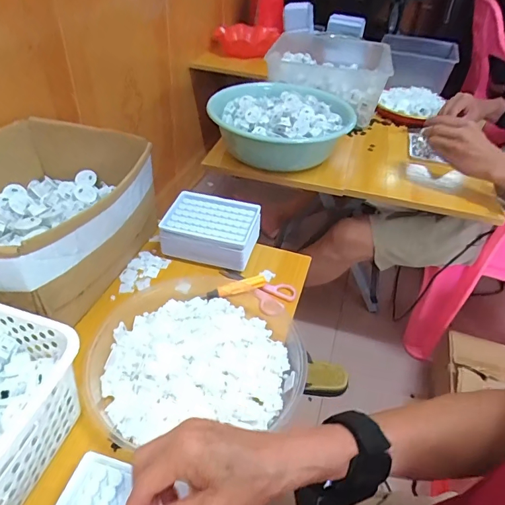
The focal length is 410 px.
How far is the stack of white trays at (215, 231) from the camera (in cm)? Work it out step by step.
Edge pixels: (160, 220), (257, 240)
True span ≈ 15.2 cm
Span in pixels = √((257 - 160)² + (240 - 220)²) = 99 px
Distance from the camera = focal length · true span / span in pixels = 410 · 15.2 / 99 = 62.9 cm
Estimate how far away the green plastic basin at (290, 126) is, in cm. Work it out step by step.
Edge pixels: (208, 115), (356, 115)
True span ≈ 31.5 cm
Span in pixels = 356 - 208 = 148 px
Distance from the camera = focal length · true span / span in pixels = 410 · 31.5 / 148 = 87.3 cm
